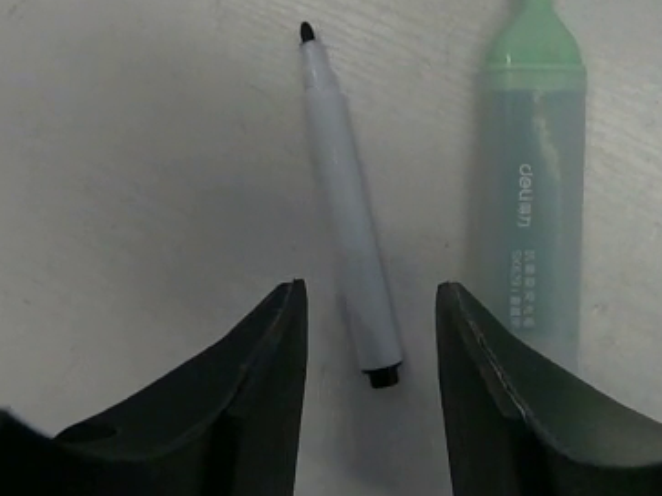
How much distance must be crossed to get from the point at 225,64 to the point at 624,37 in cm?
9.6

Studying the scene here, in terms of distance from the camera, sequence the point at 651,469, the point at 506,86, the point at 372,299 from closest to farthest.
the point at 651,469 < the point at 506,86 < the point at 372,299

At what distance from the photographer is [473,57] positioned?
16.5 centimetres

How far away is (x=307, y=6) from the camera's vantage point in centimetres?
17.1

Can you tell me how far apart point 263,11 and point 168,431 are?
4.79 inches

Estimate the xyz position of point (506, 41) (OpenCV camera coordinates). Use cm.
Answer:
(3.9, -4.6, 15.4)

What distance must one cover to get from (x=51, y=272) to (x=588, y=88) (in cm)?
14.1

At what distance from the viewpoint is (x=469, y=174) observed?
16.8cm

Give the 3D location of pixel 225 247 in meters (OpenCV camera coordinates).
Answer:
(-0.026, 0.000, 0.180)

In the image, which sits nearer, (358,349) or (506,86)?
(506,86)

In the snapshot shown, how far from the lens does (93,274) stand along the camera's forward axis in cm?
18.7

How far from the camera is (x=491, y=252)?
0.16 m

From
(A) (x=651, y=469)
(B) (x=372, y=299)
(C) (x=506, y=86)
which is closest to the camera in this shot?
(A) (x=651, y=469)

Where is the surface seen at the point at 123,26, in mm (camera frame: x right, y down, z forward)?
(-52, -56, 179)

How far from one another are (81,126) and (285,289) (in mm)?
80

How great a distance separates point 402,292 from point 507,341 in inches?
2.58

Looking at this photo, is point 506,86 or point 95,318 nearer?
point 506,86

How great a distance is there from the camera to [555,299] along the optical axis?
0.517 feet

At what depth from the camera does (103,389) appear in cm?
18.9

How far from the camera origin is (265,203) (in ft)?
0.58

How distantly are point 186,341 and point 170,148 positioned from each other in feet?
0.16

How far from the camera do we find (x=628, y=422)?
0.260 feet

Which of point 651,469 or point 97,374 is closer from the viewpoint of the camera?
point 651,469
